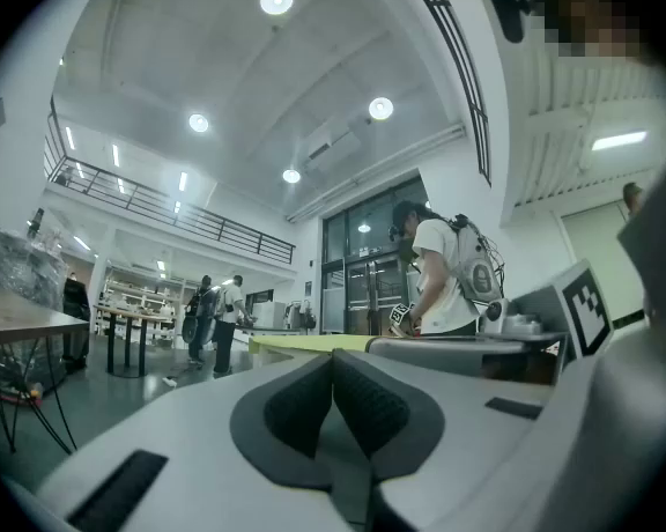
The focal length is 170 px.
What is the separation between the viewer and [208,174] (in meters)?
4.442

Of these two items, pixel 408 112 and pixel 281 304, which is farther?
pixel 281 304

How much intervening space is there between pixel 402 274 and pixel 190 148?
6802 mm

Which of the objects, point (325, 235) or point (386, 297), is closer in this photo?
point (386, 297)

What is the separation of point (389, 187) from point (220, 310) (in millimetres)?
4757

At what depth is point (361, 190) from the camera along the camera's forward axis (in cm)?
462.9

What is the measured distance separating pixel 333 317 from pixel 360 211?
324.0cm

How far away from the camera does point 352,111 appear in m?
3.518

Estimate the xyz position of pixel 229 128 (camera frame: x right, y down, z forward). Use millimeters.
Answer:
(-2793, -3755, 3600)

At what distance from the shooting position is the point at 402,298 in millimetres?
3735

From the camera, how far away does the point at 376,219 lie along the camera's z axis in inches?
184.37

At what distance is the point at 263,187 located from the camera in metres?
5.510

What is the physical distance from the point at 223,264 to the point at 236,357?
2549 millimetres

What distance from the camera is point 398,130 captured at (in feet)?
12.096

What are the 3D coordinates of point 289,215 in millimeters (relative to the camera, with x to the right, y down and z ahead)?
(-1587, -1856, 6171)

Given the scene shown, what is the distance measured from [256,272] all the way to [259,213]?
81.46 inches

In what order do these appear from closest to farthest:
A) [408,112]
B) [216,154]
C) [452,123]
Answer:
1. [452,123]
2. [408,112]
3. [216,154]

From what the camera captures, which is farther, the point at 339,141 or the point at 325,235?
the point at 325,235

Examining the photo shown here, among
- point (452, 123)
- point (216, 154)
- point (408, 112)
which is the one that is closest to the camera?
point (452, 123)

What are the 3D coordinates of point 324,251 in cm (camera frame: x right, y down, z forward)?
(-28.2, -47.4, 566.5)

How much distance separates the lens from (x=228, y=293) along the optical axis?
2319 millimetres

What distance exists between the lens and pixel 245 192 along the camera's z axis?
5228 millimetres

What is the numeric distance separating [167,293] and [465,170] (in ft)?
23.054
